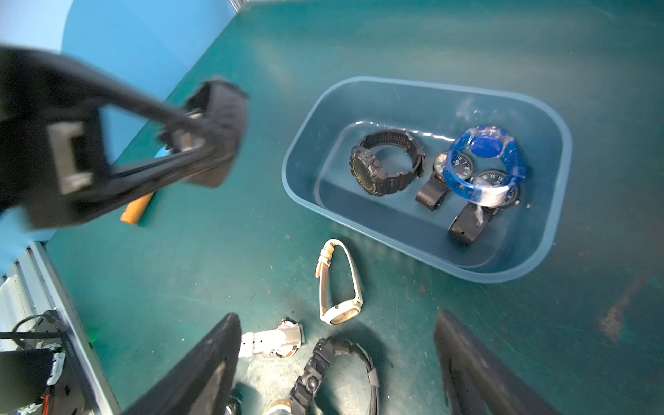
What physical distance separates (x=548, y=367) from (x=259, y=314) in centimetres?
27.1

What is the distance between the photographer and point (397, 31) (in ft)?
1.326

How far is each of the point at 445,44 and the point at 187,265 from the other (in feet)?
1.623

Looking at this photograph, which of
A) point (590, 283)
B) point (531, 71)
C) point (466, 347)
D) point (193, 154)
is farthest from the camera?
point (531, 71)

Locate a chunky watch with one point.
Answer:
(386,163)

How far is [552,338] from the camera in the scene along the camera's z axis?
188 mm

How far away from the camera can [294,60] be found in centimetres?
46.7

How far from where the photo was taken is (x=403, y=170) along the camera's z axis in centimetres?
28.9

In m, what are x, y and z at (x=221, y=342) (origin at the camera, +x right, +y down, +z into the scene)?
(-0.039, 0.047, 0.082)

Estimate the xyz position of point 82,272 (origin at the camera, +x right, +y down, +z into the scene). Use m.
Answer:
(-0.433, 0.119, 0.406)

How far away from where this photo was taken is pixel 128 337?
0.321m

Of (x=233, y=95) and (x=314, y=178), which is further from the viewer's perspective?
(x=314, y=178)

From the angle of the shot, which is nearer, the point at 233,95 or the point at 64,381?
the point at 233,95

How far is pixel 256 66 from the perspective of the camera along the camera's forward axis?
19.82 inches

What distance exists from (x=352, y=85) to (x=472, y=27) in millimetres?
229

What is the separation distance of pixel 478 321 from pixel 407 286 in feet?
0.210

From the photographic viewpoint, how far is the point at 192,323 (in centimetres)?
29.8

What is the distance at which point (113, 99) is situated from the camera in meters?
0.094

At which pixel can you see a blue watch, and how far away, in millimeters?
[483, 161], 261 millimeters
